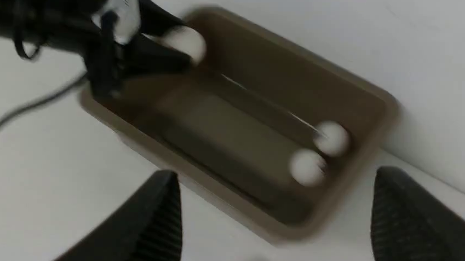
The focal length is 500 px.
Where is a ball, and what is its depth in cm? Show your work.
Location: (306, 164)
Edges: (289, 163), (324, 172)
Apparent span = sqrt((324 - 289)^2 + (172 - 163)^2) = 36 px
True span ≈ 3.0 cm
Depth = focal length * true span / apparent span = 500 * 3.0 / 36 = 41.7 cm
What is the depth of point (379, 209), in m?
0.11
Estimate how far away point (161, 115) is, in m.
0.42
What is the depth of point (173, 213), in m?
0.11
